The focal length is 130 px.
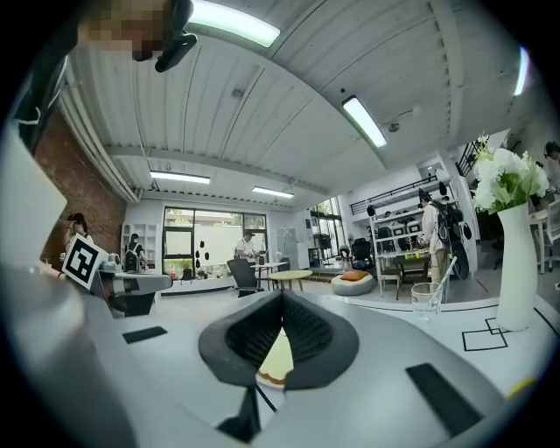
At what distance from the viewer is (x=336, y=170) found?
3.092 metres

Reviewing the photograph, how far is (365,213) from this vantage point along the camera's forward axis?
16.440 ft

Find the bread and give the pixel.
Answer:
(279, 357)

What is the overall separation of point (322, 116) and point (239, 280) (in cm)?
261.5

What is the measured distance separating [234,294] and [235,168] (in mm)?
3223

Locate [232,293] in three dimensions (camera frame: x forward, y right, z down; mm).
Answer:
(3355, -1415, 1957)

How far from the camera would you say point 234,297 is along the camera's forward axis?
10.162ft

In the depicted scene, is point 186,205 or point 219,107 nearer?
point 219,107

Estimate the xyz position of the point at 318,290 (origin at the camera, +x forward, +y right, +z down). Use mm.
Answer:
(3112, 912, 1680)

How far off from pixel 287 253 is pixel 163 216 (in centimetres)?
426.0

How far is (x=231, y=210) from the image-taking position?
445.1cm

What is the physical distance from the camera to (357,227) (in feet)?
17.650

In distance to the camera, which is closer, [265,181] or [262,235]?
[265,181]

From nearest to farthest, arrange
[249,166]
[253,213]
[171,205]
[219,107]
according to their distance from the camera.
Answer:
1. [219,107]
2. [249,166]
3. [171,205]
4. [253,213]

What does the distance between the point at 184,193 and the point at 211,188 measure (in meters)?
0.957

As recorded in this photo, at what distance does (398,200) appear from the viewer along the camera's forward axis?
8.370 feet

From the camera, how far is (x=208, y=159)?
2237mm

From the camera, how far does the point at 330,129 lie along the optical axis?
188.7cm
